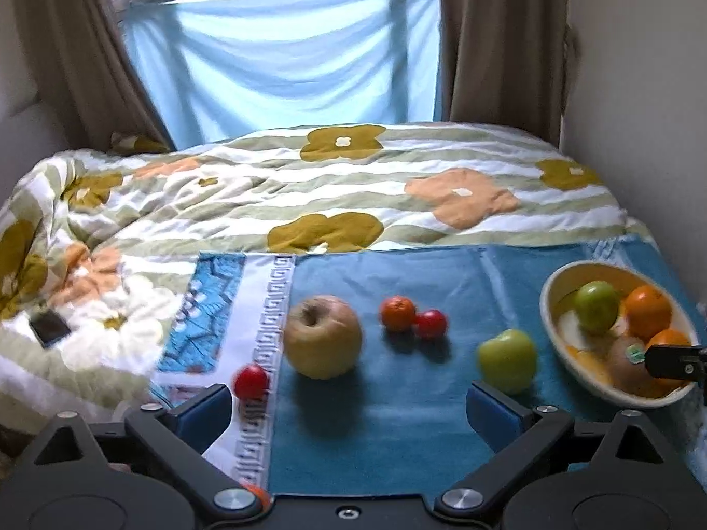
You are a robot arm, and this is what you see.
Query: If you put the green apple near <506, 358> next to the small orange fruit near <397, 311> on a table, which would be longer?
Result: the green apple
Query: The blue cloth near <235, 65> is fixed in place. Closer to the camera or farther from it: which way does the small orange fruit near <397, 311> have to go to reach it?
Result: farther
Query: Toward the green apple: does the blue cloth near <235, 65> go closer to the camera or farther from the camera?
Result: closer
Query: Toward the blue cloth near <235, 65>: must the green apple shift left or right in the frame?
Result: left
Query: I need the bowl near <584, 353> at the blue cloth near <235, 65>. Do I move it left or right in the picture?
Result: left
